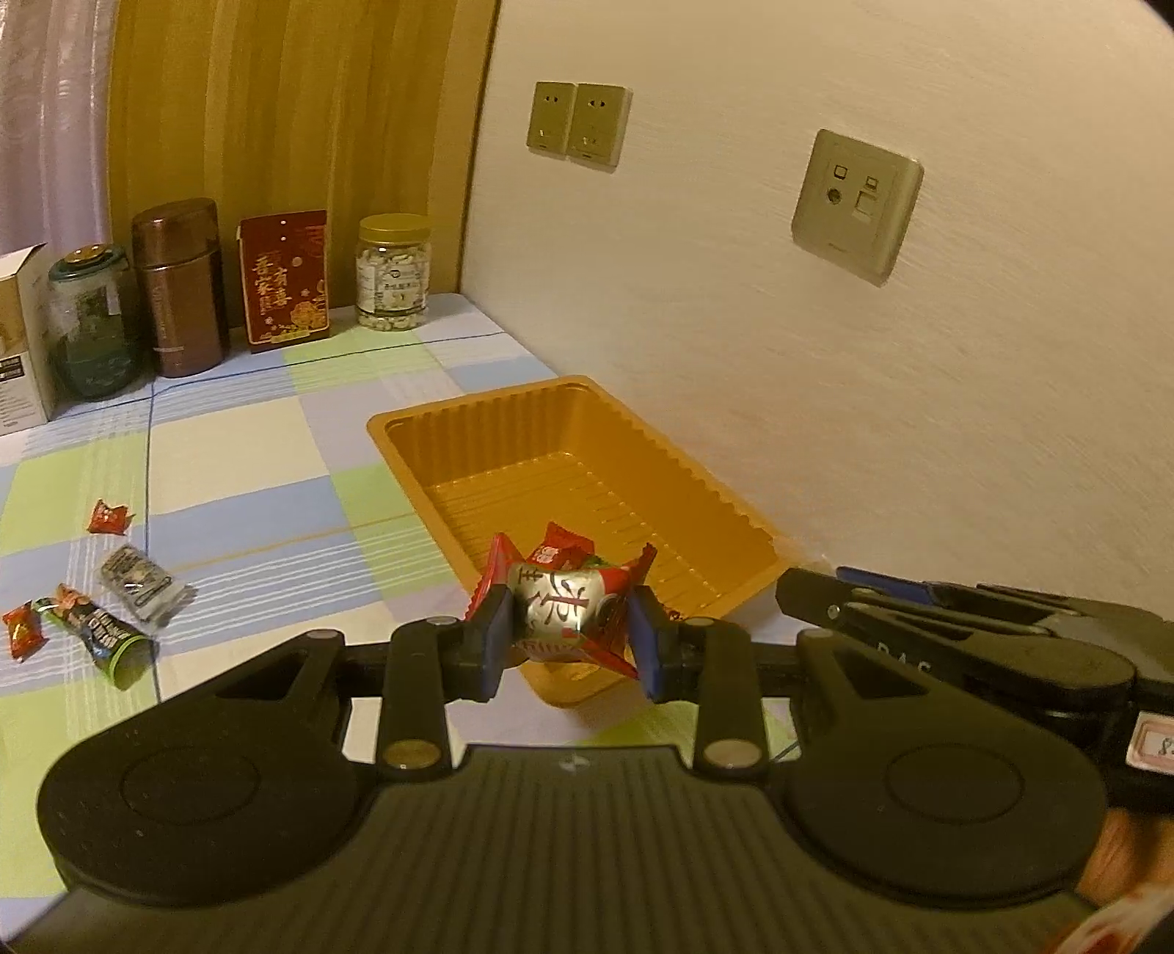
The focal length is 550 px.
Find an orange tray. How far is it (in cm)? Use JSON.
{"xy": [511, 459], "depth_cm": 48.4}
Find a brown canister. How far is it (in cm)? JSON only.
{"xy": [177, 236], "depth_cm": 43.9}
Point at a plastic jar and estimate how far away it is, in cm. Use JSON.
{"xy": [393, 256], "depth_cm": 61.5}
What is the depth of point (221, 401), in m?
0.497
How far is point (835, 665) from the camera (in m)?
0.080
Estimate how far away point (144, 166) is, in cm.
42.4
